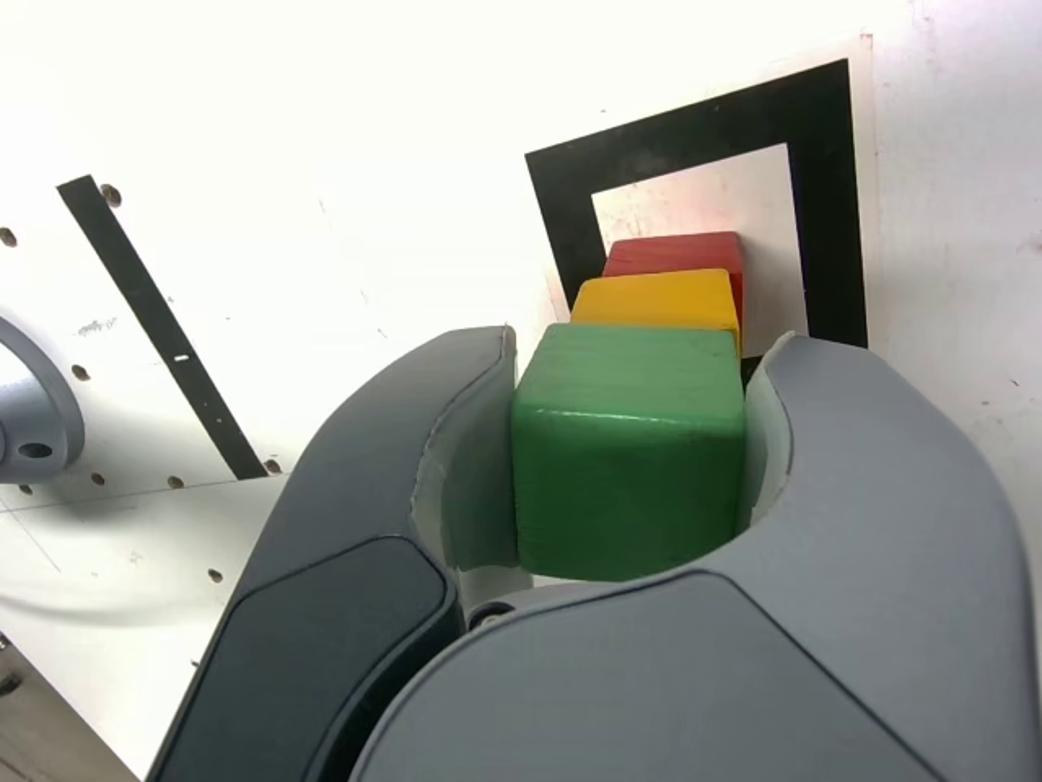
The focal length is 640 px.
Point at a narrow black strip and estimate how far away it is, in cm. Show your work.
Location: (82, 196)
Edge pixels: (73, 181), (250, 478)
Apparent span = sqrt((250 - 73)^2 + (478 - 181)^2) = 346 px
True span ≈ 14.9 cm
Distance = focal length * true span / apparent span = 640 * 14.9 / 346 = 27.6 cm
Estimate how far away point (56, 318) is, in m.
0.292
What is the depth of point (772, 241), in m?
0.207
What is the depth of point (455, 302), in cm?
24.3
